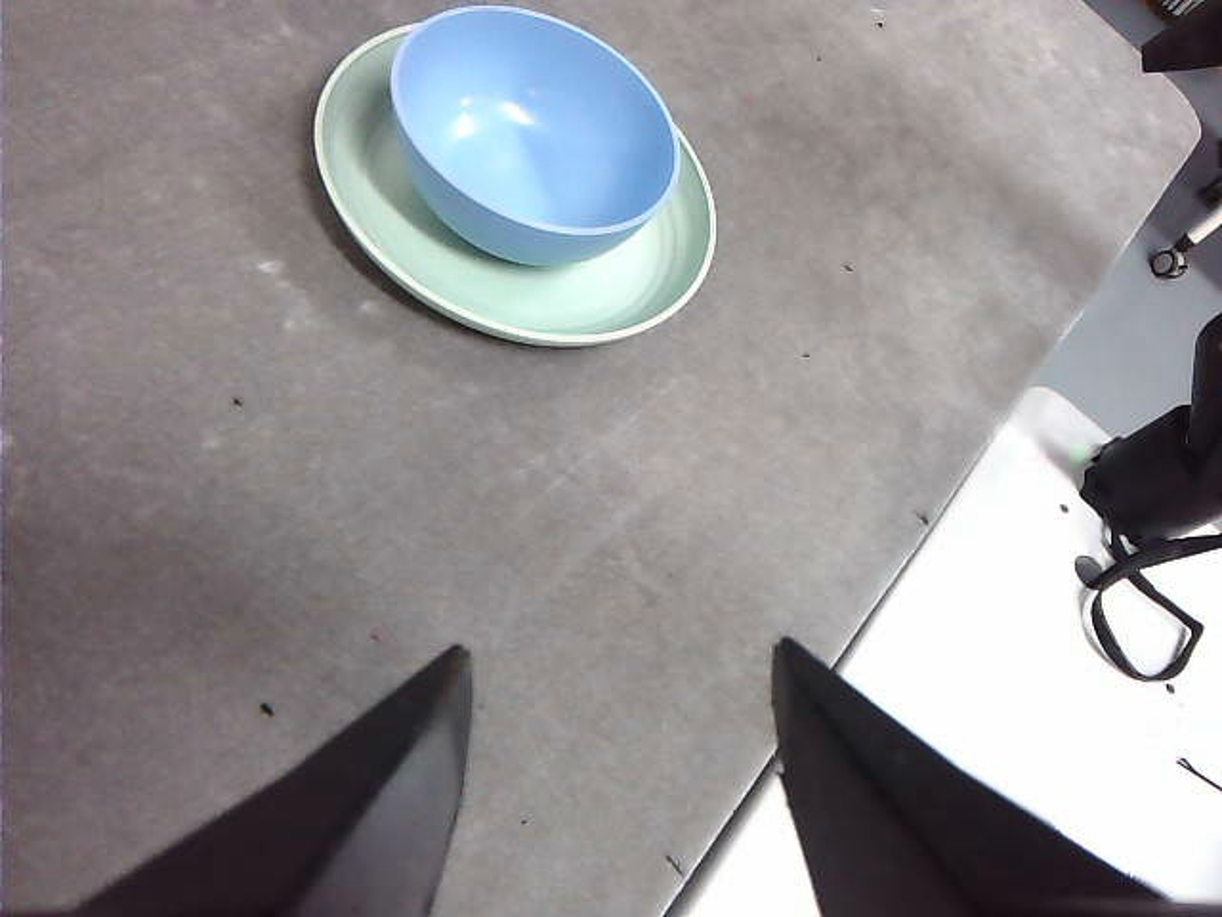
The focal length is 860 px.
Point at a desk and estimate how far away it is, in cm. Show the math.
Location: (573, 497)
Edge pixels: (14, 458), (970, 458)
Apparent span = 970 - 14 = 956 px
Actual span ~ 44.2 cm
Distance = focal length * actual span / apparent span = 860 * 44.2 / 956 = 39.8 cm
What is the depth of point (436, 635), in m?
0.333
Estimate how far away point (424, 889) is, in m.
0.103
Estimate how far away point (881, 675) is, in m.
0.397
